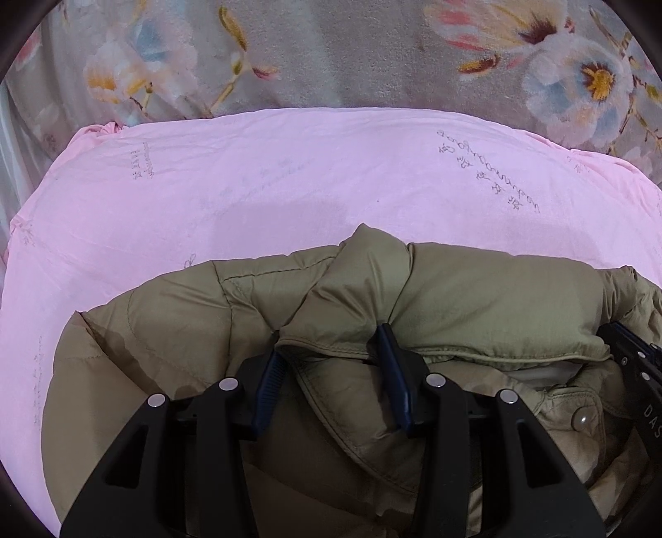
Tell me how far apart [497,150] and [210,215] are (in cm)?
25.7

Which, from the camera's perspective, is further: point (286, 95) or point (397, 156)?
point (286, 95)

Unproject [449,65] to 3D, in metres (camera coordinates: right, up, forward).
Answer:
(0.134, 0.230, 0.193)

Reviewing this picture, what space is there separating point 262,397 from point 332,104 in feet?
1.025

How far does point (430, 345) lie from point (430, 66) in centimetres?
28.9

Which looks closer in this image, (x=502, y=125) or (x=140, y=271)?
(x=140, y=271)

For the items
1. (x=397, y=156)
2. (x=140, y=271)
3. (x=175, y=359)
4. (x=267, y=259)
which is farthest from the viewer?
(x=397, y=156)

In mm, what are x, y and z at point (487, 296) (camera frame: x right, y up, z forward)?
(70, -12, 98)

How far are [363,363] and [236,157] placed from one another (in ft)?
0.699

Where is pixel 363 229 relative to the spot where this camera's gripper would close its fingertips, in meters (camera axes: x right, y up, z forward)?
(0.018, 0.056, 0.004)

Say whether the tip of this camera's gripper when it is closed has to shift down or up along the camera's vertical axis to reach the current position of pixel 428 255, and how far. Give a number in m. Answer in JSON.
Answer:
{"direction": "up", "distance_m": 0.042}

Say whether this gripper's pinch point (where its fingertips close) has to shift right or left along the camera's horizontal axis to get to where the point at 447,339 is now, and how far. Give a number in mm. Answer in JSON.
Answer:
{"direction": "right", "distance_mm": 50}

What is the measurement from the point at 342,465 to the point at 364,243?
0.101 meters

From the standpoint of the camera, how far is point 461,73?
0.197 meters

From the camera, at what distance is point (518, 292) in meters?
0.095

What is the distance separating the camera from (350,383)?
0.294 feet

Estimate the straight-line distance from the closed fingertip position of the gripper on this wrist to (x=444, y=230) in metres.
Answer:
0.093

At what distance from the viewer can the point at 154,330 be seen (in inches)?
3.71

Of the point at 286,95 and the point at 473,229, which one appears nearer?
the point at 473,229

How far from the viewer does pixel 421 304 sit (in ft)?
0.350

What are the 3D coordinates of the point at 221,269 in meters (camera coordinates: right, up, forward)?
(-0.058, 0.000, 0.128)

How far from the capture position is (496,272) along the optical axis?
10.4cm

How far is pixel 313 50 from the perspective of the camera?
0.669 ft

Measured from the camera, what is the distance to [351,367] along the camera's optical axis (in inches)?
3.75

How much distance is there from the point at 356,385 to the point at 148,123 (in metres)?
0.475

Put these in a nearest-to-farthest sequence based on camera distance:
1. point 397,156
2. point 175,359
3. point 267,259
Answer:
point 175,359, point 267,259, point 397,156

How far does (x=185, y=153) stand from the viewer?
22.5 centimetres
